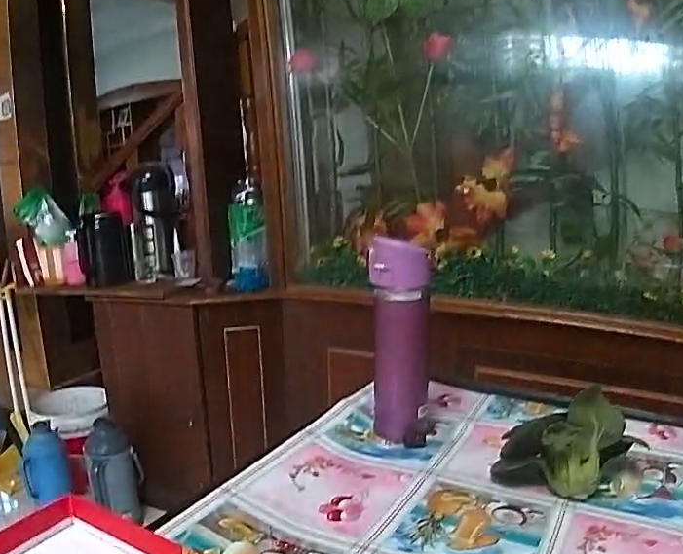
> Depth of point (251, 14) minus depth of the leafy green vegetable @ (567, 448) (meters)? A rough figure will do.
1.0
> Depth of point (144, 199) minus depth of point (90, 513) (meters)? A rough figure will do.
1.5
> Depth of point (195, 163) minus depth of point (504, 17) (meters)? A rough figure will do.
0.3
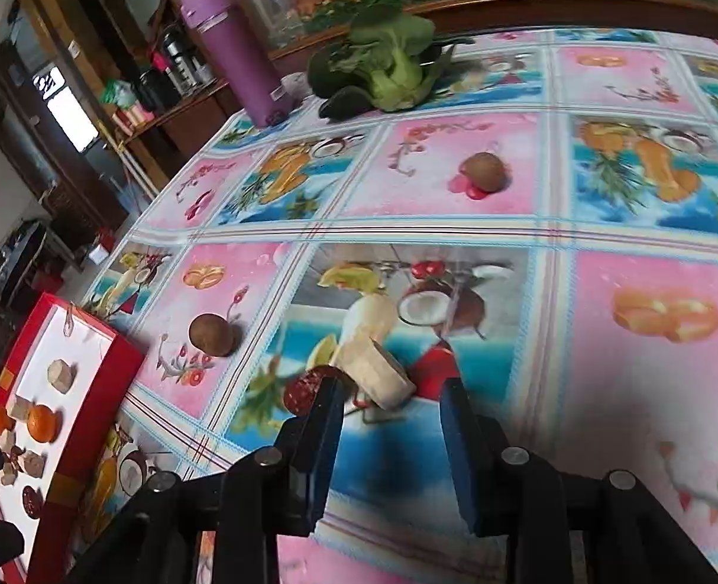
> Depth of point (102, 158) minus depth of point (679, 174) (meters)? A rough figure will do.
3.3
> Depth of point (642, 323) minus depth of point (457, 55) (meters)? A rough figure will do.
-0.2
